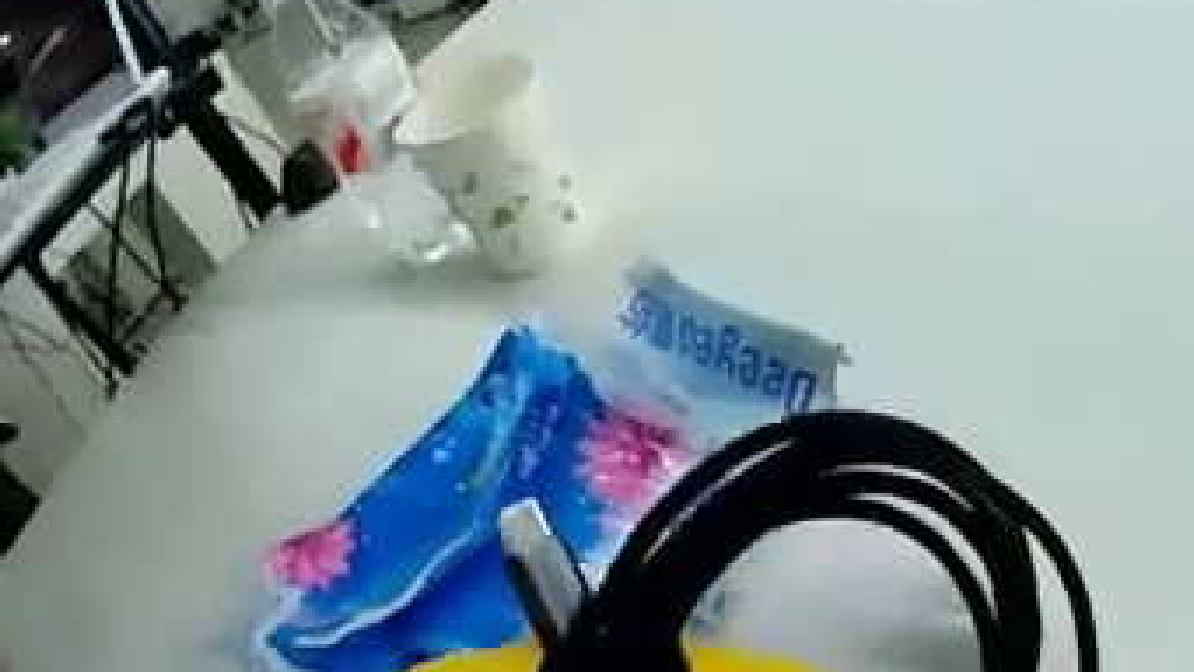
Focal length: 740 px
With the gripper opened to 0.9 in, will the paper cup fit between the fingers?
Nope
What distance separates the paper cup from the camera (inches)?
Approx. 11.3 in
